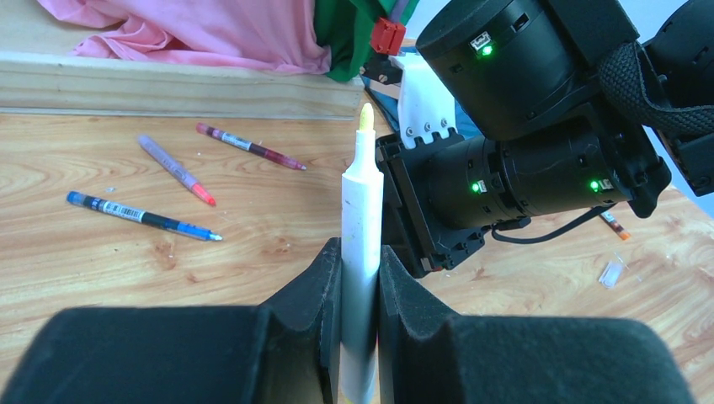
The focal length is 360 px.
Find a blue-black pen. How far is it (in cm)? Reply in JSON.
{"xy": [80, 199], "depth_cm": 28.1}
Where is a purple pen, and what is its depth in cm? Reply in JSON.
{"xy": [172, 166], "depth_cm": 32.6}
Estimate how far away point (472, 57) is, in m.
0.141
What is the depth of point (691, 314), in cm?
41.3
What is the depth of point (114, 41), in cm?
37.2
